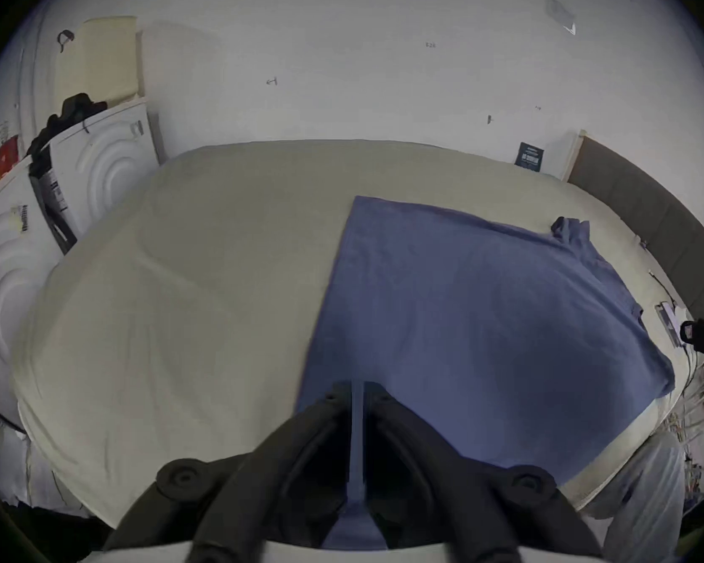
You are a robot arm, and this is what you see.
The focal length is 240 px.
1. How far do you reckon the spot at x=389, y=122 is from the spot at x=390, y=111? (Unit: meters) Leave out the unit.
0.050
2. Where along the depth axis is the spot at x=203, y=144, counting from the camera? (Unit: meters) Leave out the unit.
0.890
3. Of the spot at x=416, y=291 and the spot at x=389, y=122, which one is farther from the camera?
spot at x=389, y=122
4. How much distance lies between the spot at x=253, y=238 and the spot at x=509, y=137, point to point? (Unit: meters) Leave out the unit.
1.244
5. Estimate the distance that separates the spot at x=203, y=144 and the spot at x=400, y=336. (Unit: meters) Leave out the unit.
1.246
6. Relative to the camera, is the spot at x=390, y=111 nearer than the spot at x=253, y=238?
No
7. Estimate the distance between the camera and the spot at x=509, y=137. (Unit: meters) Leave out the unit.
0.869
